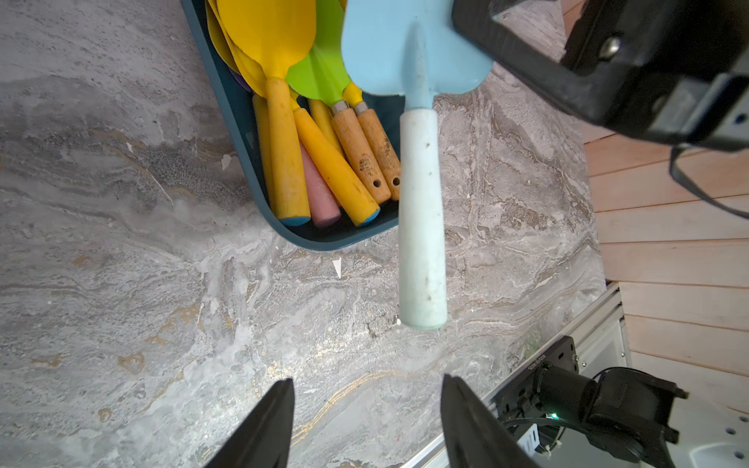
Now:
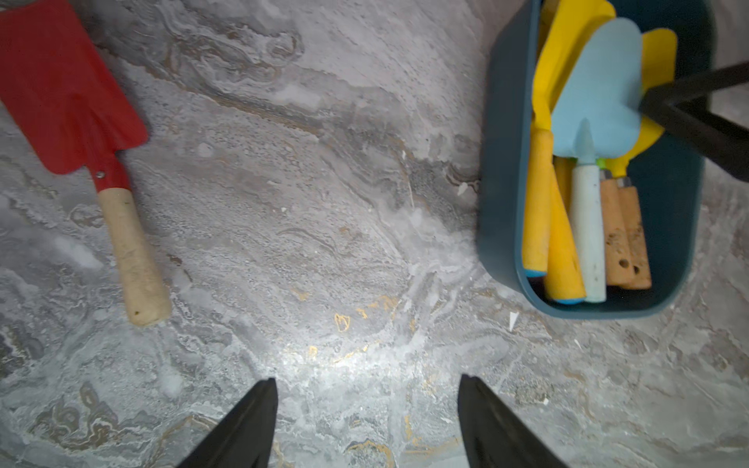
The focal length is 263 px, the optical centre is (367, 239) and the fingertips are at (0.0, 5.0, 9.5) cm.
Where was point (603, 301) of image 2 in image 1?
[379, 213]
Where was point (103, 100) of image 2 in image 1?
out of view
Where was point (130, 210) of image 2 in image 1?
out of view
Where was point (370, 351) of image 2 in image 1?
[188, 373]
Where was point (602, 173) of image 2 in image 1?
[339, 105]
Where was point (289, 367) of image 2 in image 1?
[78, 451]
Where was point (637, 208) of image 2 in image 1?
[380, 126]
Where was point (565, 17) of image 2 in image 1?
out of view
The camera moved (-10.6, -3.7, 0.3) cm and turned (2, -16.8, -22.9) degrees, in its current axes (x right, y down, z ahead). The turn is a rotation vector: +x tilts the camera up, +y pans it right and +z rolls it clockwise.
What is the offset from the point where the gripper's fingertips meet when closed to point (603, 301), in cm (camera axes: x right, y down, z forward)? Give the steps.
In image 1: (379, 213)
Lens distortion: small
Without the rotation = (379, 213) rotated by (-2, 16.8, 22.9) degrees = (466, 244)
Parallax in x = 466 - 603 = -137 px
Pixels from centre = 466 - 367 = 99 px
Depth = (focal length * move right - pixels from centre * move ahead) / parallax = (263 * (-10.6) - 99 * 0.3) / (-137) = (-2787.8 - 29.7) / (-137) = -2817.5 / (-137) = 20.6 cm
Right of the camera: about 18.6 cm
Down from the camera: about 4.6 cm
Offset = (right, down, depth) - fingertips = (18.6, 4.6, 20.6) - (0.0, 5.0, 9.5) = (18.6, -0.4, 11.1) cm
If I closed now, would that point be between the fingertips? no
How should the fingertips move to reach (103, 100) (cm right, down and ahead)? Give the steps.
In image 1: out of view, so can't triangulate
Depth by eye: about 17.8 cm
Right of the camera: about -18.0 cm
Down from the camera: about -8.9 cm
Offset = (right, down, depth) - fingertips = (-18.0, -8.9, 17.8) - (0.0, 5.0, 9.5) = (-18.0, -13.9, 8.3) cm
If I closed now, would that point be between the fingertips? no
